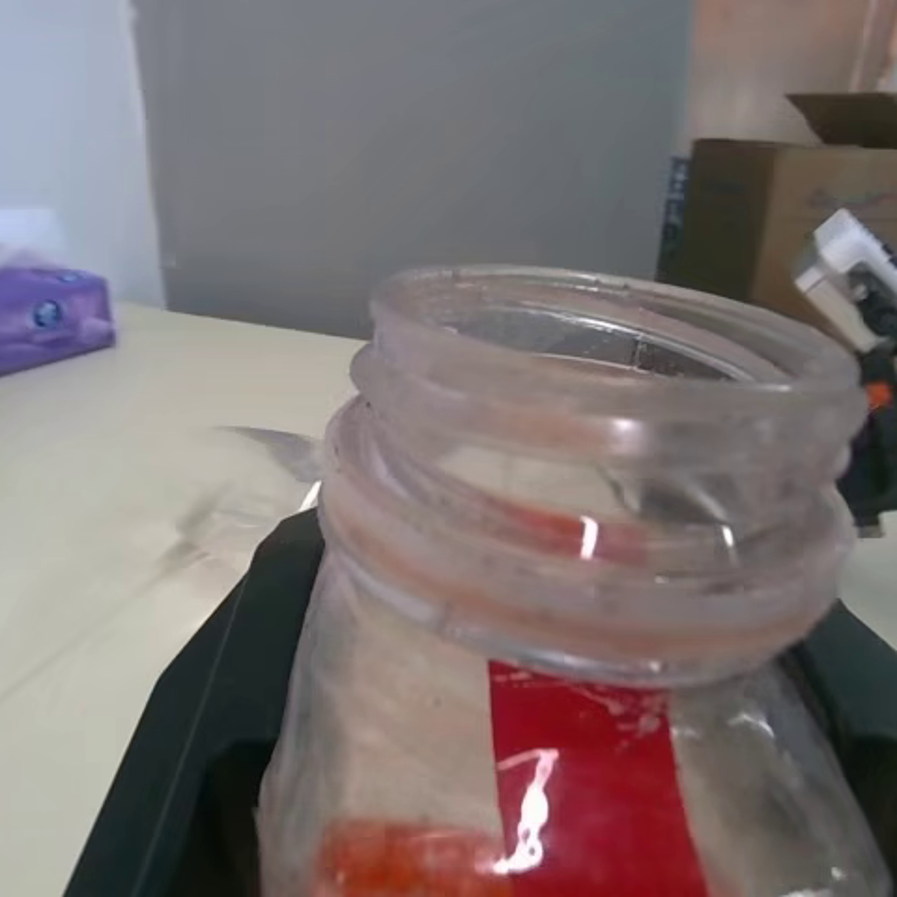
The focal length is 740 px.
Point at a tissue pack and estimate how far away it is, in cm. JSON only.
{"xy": [30, 316], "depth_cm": 55.8}
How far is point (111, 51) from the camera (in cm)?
69.9
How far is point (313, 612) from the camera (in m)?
0.068
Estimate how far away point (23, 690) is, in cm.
26.7
